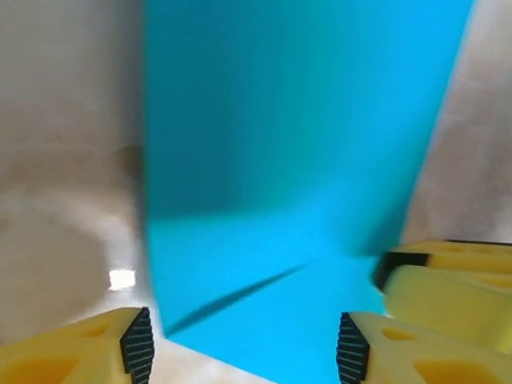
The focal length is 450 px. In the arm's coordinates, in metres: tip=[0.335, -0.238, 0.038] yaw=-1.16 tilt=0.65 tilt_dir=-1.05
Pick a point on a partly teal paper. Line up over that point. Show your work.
Partly teal paper: pixel (309, 11)
Going straight down, the gripper lands at: (189, 278)
Offset right in the image ~ 0.035 m
Offset up in the image ~ 0.062 m
Image right, in the arm's axes = (cos(yaw), sin(yaw)) = (cos(-1.16), sin(-1.16)) = (0.399, -0.917)
Image up, in the arm's axes = (-sin(yaw), cos(yaw)) = (0.917, 0.399)
Move = offset right * image right + offset up * image up = 0.035 * (0.399, -0.917) + 0.062 * (0.917, 0.399) = (0.071, -0.007) m
Goal = tip + move = (0.335, -0.238) + (0.071, -0.007) = (0.406, -0.245) m
Length of the move = sqrt(0.071**2 + (-0.007)**2) = 0.071 m
Lined up before the move (within 0.02 m)? 0.071 >= 0.02, so no
